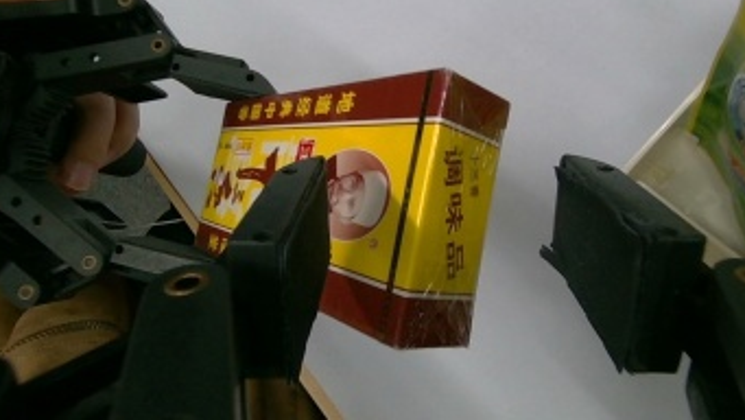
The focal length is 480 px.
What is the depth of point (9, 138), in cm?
16.7
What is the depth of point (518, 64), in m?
0.306
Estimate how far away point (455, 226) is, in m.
0.113
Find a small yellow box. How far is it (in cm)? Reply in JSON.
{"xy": [405, 130], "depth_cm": 11.3}
